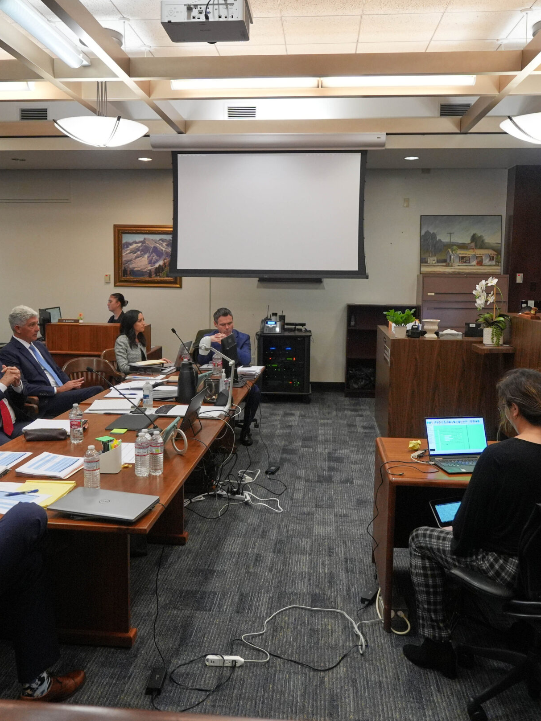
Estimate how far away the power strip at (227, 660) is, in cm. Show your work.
Endpoints: (204, 660), (244, 661)
Real size ≈ 17.6 cm
Size in pixels = √((244 − 204)² + (661 − 660)²) = 40 px
Focal length ≈ 630 px
Depth = focal length × real size ÷ size in pixels = 630 × 17.6 ÷ 40 = 277.2 cm
